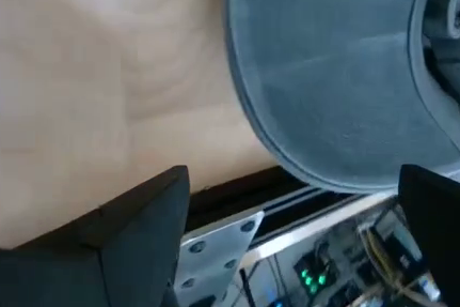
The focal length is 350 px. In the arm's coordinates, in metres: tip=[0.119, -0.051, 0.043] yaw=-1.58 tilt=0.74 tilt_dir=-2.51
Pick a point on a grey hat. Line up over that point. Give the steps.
Grey hat: at (391, 17)
Going straight down, the gripper lands at: (257, 127)
Gap right in the picture ≈ 0.070 m
Gap up in the picture ≈ 0.012 m
Picture right, in the arm's axes = (cos(yaw), sin(yaw)) = (cos(-1.58), sin(-1.58)) = (-0.009, -1.000)
Picture up, in the arm's axes = (-sin(yaw), cos(yaw)) = (1.000, -0.009)
Move = gap right · picture right + gap up · picture up = 0.070 · (-0.009, -1.000) + 0.012 · (1.000, -0.009) = (0.011, -0.070) m
Target = tip + move = (0.119, -0.051) + (0.011, -0.070) = (0.130, -0.121) m
Length of the move = √(0.011² + (-0.070)²) = 0.071 m
Lined up before the move (within 0.02 m)? 0.071 ≥ 0.02, so no
